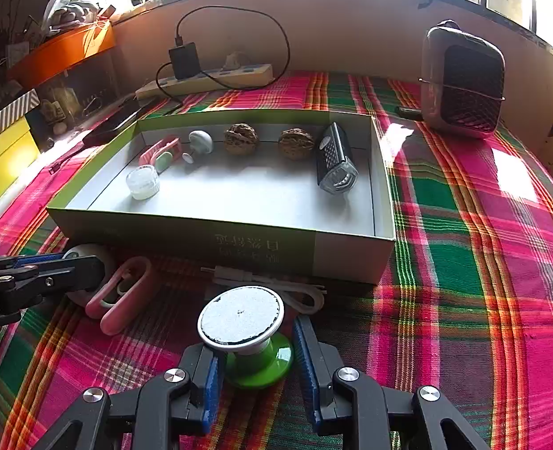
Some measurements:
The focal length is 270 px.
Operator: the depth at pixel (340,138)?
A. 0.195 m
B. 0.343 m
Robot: A. 0.195 m
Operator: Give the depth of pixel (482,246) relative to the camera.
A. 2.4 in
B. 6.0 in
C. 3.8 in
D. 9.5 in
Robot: B. 6.0 in
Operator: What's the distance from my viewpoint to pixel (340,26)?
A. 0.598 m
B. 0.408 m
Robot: B. 0.408 m
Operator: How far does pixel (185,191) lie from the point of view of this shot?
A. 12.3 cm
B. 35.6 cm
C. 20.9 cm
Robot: C. 20.9 cm
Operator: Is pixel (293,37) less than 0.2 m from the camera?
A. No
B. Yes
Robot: A. No
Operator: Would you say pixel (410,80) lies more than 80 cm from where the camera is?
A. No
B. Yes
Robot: A. No
